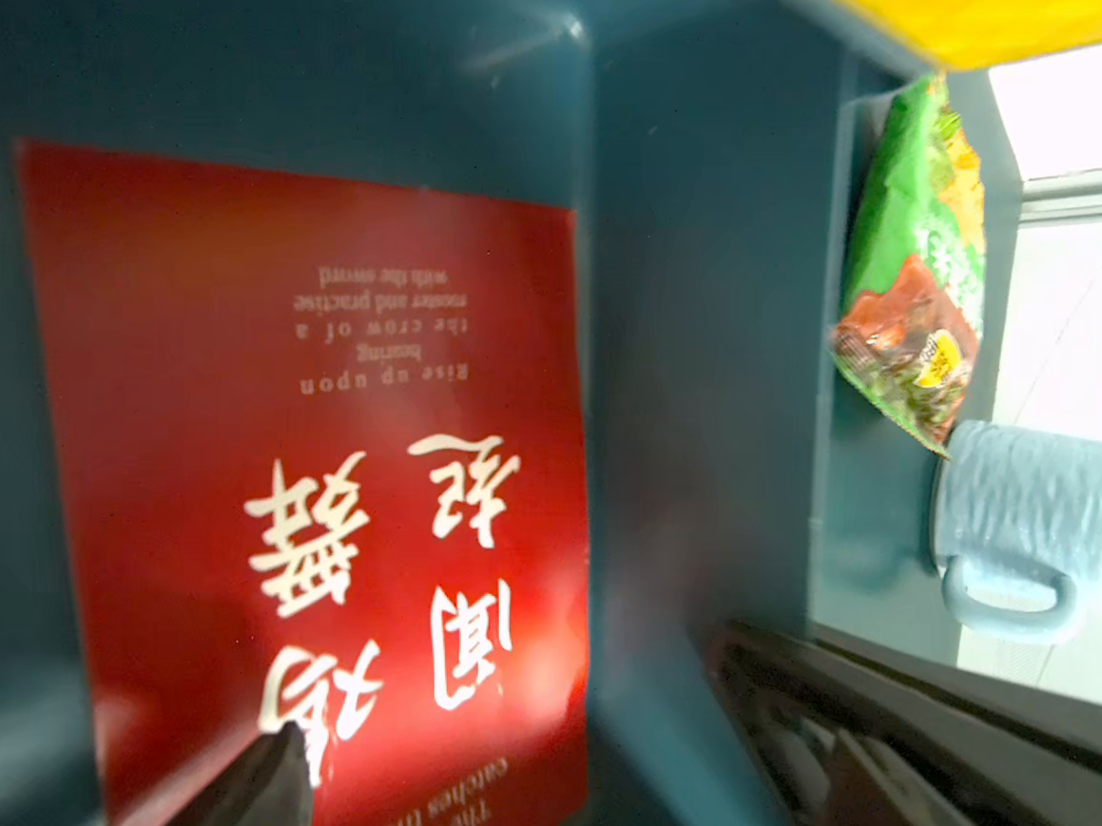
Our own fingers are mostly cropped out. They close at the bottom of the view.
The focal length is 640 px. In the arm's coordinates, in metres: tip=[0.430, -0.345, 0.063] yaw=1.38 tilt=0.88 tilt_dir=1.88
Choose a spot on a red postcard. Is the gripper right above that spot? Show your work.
Red postcard: pixel (309, 343)
Spot straight below the gripper: (432, 694)
Gap right in the picture ~ -0.022 m
Gap up in the picture ~ 0.061 m
Picture right, in the arm's axes = (cos(yaw), sin(yaw)) = (cos(1.38), sin(1.38)) = (0.190, 0.982)
Picture up, in the arm's axes = (-sin(yaw), cos(yaw)) = (-0.982, 0.190)
Move = gap right * picture right + gap up * picture up = -0.022 * (0.190, 0.982) + 0.061 * (-0.982, 0.190) = (-0.064, -0.010) m
Goal = tip + move = (0.430, -0.345) + (-0.064, -0.010) = (0.366, -0.355) m
Distance to move = sqrt((-0.064)**2 + (-0.010)**2) = 0.065 m
Lined up (within 0.02 m)? 0.065 >= 0.02, so no
